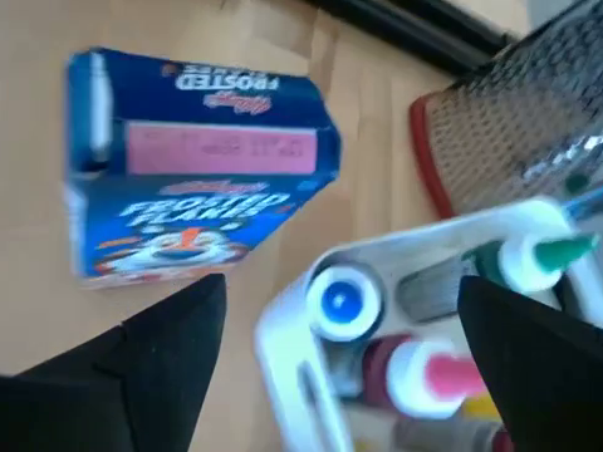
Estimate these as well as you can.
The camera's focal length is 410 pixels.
Estimate the depth separation of the spot at pixel (461, 127) relative to the spot at pixel (180, 59).
approx. 41 millimetres

Estimate the real-world distance between the spot at pixel (171, 343) and the spot at pixel (400, 337).
approx. 118 millimetres

Which object has the greater depth, the spot at pixel (187, 122) or the spot at pixel (400, 337)?
the spot at pixel (400, 337)

Now find how far the spot at pixel (392, 29) is from the spot at pixel (390, 181).
approx. 145 millimetres

How far away does the spot at pixel (171, 343) sit from the point where this was shot?
approx. 73 millimetres

Estimate the true distance between the spot at pixel (461, 127) and the spot at pixel (180, 59).
approx. 208 millimetres

How far back from the lens is the spot at pixel (392, 29)?
approx. 352 millimetres

Tell me how far into the scene the spot at pixel (390, 181) sits, measured from the camera.
approx. 309 millimetres

